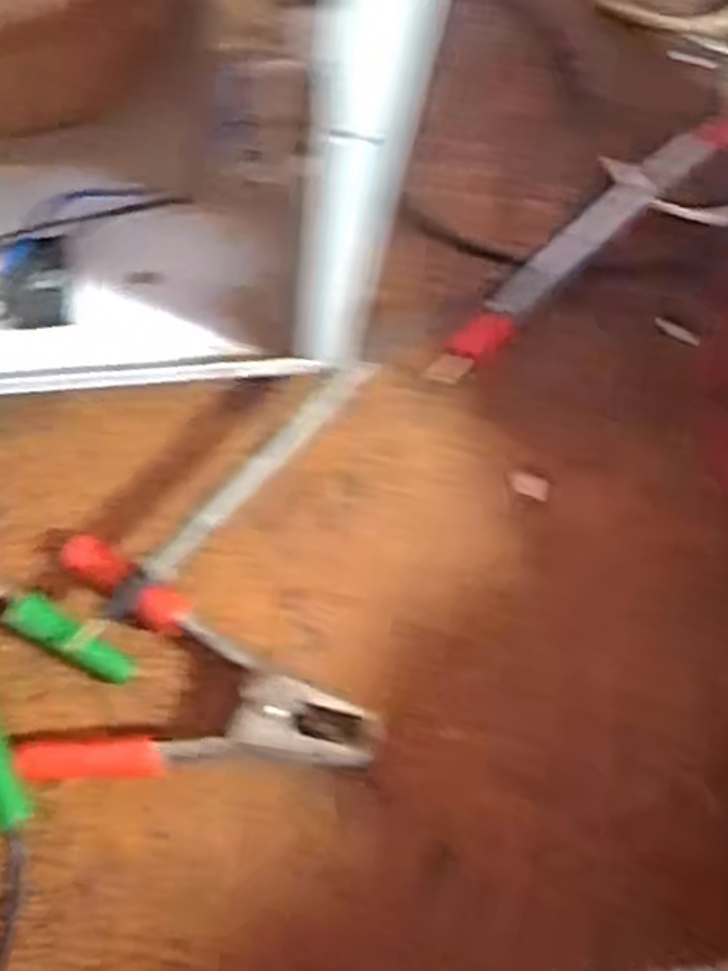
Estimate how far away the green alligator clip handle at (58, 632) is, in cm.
33.0
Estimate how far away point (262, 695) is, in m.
0.321
